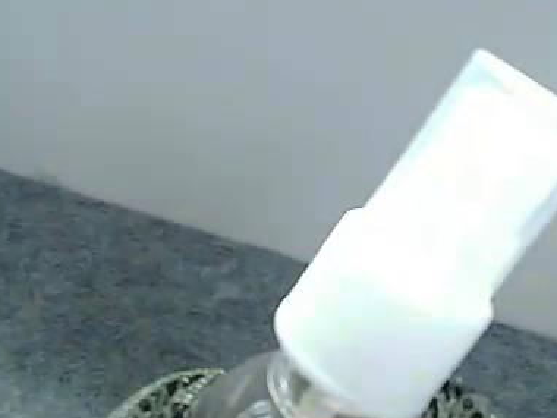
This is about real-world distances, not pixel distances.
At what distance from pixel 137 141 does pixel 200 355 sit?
3.80 inches

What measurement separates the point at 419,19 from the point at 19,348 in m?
0.171

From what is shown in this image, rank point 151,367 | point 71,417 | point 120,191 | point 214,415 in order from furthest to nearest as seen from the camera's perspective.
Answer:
point 120,191 → point 151,367 → point 71,417 → point 214,415

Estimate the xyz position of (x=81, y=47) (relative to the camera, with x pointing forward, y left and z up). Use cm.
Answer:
(26.5, 7.5, 6.1)

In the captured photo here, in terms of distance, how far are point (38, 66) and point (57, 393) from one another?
0.133 metres

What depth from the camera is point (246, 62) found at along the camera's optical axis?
24.7 cm

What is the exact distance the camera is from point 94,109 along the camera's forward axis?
27.7cm

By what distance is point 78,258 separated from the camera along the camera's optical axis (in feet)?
0.865

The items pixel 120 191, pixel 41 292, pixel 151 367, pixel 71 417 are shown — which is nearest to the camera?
pixel 71 417

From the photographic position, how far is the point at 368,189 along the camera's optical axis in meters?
0.259

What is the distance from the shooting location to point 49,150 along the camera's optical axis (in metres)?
0.294

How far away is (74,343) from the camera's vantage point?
0.747 ft

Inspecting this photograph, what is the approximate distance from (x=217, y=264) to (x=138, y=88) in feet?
0.248

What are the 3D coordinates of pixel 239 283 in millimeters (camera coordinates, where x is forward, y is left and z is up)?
(265, 16, -30)

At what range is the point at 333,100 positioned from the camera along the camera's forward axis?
0.244 m

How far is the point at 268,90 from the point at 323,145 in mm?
29

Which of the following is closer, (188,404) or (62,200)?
(188,404)

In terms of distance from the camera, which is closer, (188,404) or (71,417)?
(188,404)

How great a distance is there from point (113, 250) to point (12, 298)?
0.143ft

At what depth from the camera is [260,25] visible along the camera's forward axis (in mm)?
239

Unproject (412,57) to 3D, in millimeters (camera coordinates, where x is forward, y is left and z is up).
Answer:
(228, -46, 52)

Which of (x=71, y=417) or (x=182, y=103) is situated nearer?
(x=71, y=417)

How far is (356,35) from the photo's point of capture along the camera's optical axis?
0.230 meters
